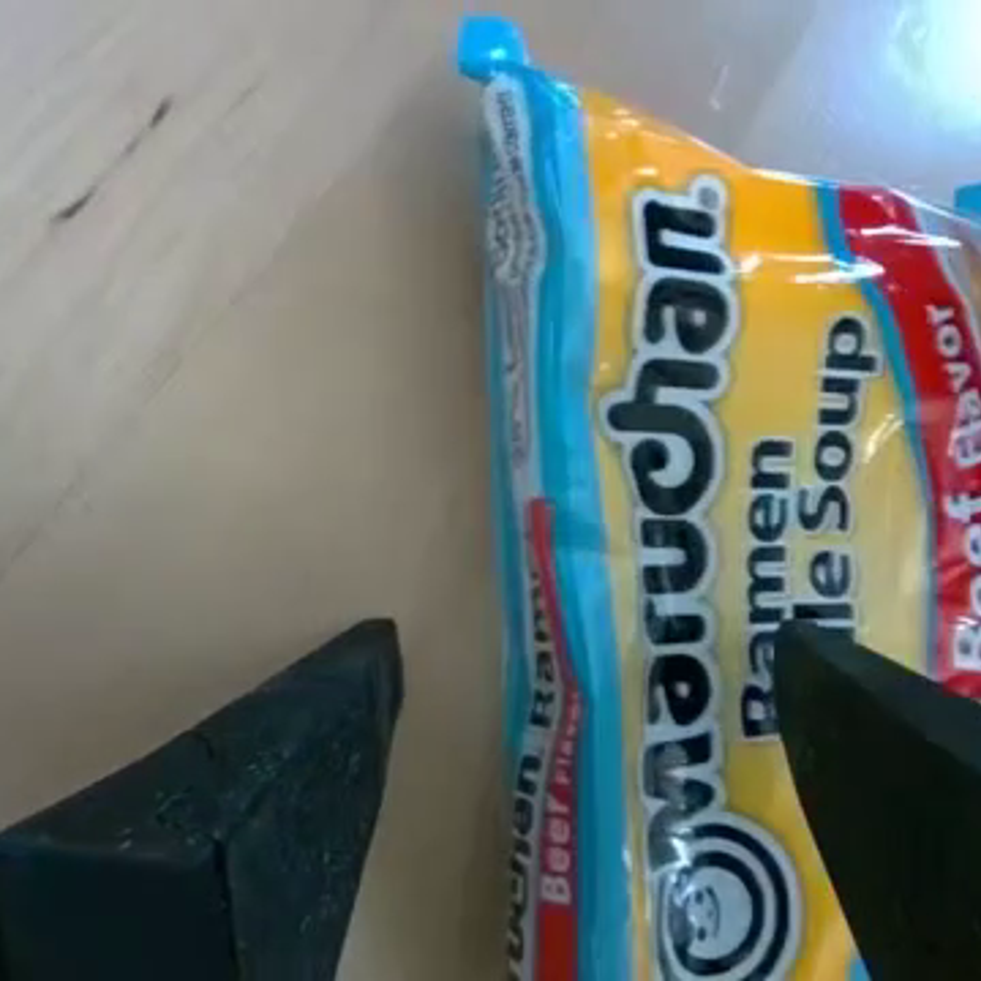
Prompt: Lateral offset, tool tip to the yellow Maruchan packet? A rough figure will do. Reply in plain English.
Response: Something like 0.03 m right.

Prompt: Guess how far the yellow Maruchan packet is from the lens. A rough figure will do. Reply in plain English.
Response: About 0.12 m from the camera.

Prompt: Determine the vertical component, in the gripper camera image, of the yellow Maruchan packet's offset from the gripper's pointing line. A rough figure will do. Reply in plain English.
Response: Approximately 0.03 m up.

